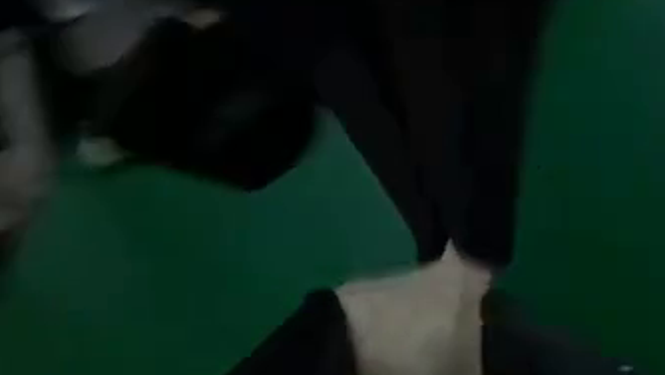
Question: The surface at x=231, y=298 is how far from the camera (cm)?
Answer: Approx. 37.2cm

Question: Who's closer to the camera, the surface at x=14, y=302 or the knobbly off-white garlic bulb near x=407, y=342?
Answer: The knobbly off-white garlic bulb near x=407, y=342

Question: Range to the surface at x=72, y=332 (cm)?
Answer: Approx. 39.9cm

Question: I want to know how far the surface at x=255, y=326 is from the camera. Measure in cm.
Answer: Approx. 34.9cm

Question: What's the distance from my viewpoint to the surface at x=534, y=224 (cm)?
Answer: Approx. 33.4cm

